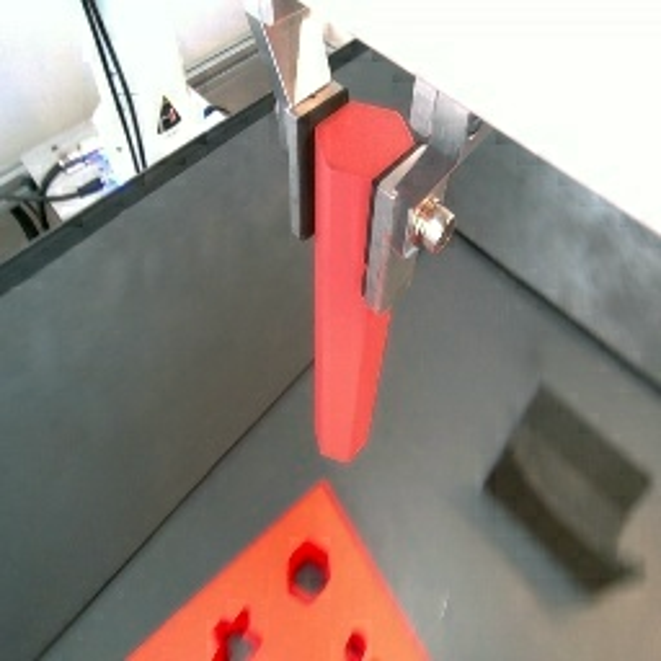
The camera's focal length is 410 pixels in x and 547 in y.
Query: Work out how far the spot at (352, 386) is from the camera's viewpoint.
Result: 18.2 cm
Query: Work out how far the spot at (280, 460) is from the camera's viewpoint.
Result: 43.7 cm
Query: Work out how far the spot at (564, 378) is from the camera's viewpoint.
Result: 48.8 cm
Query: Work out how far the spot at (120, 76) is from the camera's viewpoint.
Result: 45.4 cm
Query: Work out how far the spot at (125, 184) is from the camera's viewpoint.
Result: 41.3 cm
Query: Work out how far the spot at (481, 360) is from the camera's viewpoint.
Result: 49.9 cm
